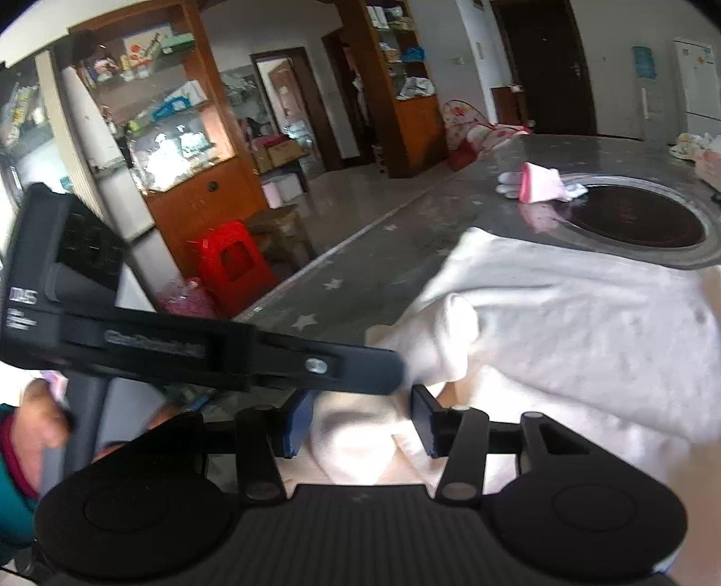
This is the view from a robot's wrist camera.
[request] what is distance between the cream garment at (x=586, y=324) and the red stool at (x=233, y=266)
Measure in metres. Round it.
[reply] 1.78 metres
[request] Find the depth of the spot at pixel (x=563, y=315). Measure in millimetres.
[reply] 215 millimetres
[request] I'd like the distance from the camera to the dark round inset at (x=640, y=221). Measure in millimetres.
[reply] 298 millimetres
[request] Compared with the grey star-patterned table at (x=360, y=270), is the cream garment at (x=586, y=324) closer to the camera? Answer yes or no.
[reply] yes
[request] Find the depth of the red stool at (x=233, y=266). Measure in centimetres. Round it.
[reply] 174 centimetres
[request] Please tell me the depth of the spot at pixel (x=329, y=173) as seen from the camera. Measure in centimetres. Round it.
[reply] 459 centimetres
